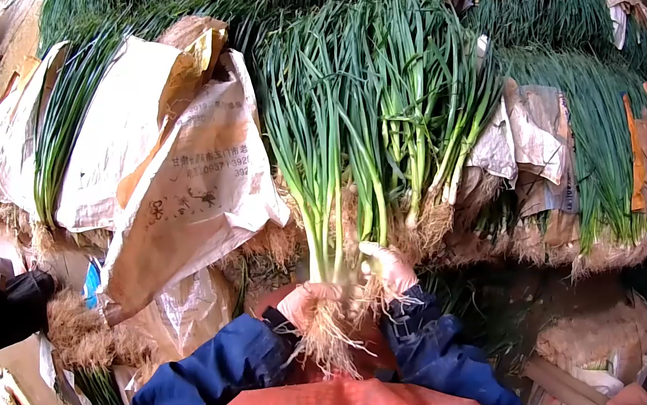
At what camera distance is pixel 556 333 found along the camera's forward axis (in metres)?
1.139

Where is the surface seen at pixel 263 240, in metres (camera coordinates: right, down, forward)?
(-0.142, 0.089, 0.689)

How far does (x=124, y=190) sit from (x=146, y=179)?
69 millimetres

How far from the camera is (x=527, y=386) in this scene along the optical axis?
1.208 metres

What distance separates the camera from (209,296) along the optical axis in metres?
1.154

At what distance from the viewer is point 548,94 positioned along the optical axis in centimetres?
79.5

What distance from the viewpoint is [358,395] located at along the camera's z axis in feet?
0.752

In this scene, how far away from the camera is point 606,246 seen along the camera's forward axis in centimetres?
65.3

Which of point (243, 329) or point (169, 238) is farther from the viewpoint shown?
point (169, 238)

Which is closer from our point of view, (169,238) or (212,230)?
(169,238)

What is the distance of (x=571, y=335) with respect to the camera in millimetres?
1049

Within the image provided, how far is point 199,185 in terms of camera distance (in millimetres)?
628

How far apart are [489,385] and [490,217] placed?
2.126 feet

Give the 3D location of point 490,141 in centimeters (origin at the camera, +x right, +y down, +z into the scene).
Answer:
(37.4, -13.9, 58.4)

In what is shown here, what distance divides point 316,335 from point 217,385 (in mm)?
141

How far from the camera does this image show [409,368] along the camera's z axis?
0.337 meters

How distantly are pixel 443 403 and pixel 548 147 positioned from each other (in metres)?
0.746

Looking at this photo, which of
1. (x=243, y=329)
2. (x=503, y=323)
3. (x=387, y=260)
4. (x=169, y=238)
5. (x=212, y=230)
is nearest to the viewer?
(x=243, y=329)

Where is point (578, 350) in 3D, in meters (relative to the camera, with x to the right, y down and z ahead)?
(1.200, 0.730, 0.895)

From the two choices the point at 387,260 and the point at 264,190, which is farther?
the point at 264,190

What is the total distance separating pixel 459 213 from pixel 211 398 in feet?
2.071

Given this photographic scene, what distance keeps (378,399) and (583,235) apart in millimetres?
944

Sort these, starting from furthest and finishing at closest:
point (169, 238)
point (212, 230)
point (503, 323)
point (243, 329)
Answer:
point (503, 323), point (212, 230), point (169, 238), point (243, 329)
